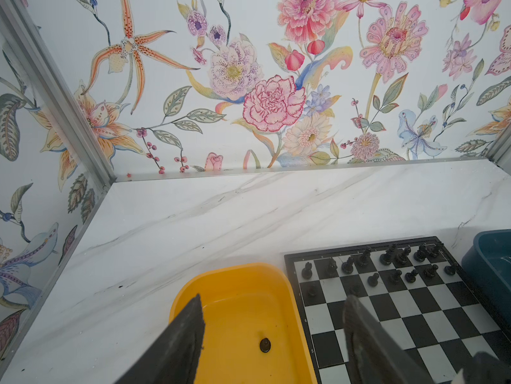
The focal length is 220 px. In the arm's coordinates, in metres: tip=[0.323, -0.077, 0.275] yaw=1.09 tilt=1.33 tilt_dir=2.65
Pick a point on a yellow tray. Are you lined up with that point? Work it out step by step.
Yellow tray: pixel (236, 299)
Where the gripper would land, going straight down: below the image
Gap right in the image ≈ -0.047 m
Gap up in the image ≈ 0.118 m
Image right, in the arm's axes = (cos(yaw), sin(yaw)) = (cos(1.09), sin(1.09)) = (0.462, 0.887)
Image up, in the arm's axes = (-sin(yaw), cos(yaw)) = (-0.887, 0.462)
Move = gap right × image right + gap up × image up = -0.047 × (0.462, 0.887) + 0.118 × (-0.887, 0.462) = (-0.126, 0.013) m
Goal = tip + move = (0.323, -0.077) + (-0.126, 0.013) = (0.197, -0.064) m
Distance to move = √((-0.126)² + 0.013²) = 0.127 m
Lined up (within 0.02 m)? 0.127 ≥ 0.02, so no
